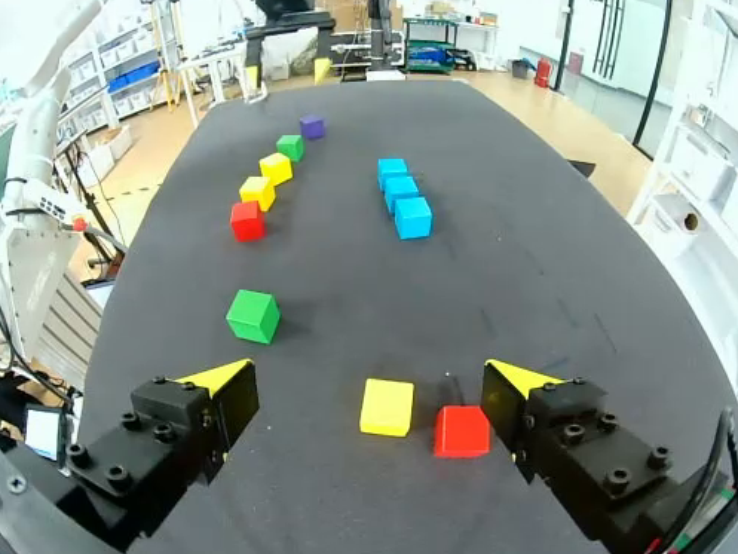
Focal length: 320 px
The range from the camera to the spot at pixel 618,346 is 22 cm.
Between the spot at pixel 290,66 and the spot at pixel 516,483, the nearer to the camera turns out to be the spot at pixel 516,483.
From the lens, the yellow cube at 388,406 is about 18 cm away.
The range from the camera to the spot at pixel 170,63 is 270 cm.
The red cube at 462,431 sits 17 cm from the camera.
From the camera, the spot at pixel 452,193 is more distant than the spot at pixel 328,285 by 9 cm.
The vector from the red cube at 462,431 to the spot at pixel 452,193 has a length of 28 cm.
